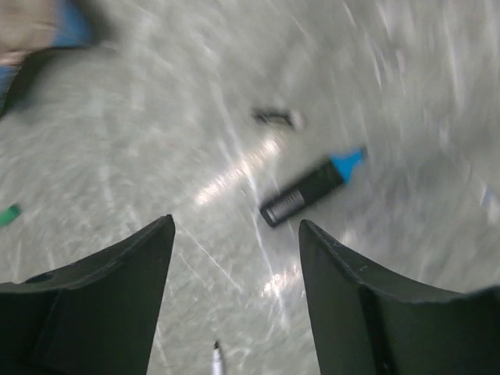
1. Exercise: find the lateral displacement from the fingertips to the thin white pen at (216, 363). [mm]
26 mm left.
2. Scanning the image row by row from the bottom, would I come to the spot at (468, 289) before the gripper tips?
Yes.
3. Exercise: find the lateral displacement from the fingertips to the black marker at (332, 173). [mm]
70 mm right.
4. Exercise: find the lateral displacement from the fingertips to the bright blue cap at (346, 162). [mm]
81 mm right.
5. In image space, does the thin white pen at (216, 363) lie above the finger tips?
No.
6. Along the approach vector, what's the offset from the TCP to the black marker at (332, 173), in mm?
Approximately 82 mm.
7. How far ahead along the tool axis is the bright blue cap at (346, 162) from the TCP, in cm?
Approximately 8.9 cm.
